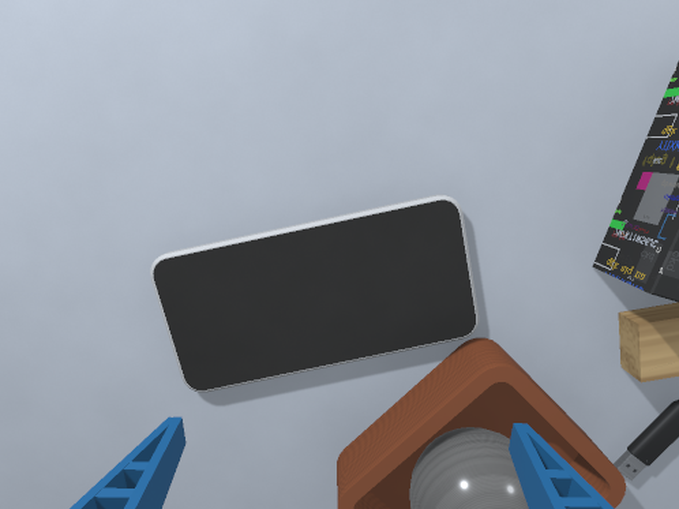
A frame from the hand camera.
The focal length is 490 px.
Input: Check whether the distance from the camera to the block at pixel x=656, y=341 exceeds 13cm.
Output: yes
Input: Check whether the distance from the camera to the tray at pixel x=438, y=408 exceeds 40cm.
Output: no
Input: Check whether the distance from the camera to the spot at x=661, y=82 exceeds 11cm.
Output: yes
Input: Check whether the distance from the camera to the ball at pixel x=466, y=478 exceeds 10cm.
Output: yes
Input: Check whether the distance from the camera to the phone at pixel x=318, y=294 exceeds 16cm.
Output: yes
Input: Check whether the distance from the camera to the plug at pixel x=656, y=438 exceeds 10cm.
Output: yes
